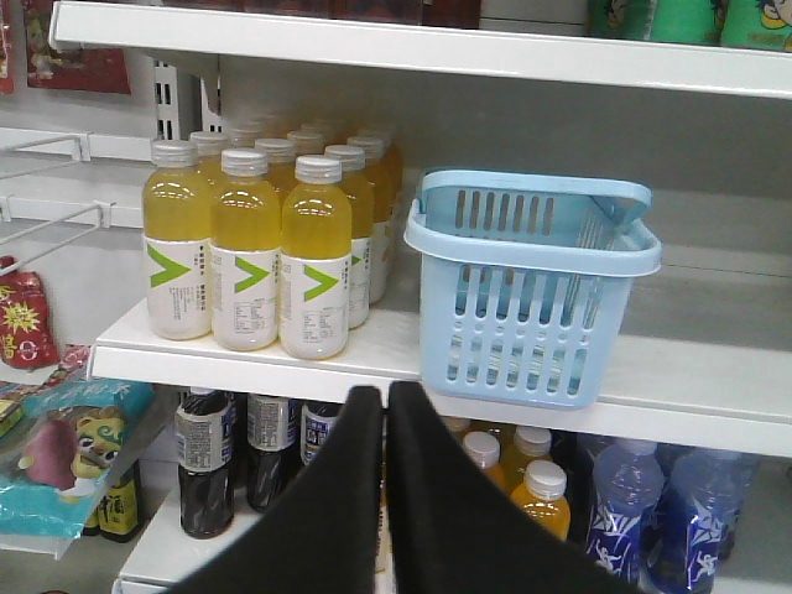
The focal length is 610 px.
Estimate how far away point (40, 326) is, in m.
0.966
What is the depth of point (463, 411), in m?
0.549
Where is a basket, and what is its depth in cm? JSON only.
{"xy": [532, 260], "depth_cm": 45.0}
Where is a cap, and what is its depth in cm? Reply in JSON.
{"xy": [546, 479], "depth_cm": 61.8}
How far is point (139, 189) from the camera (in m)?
0.874
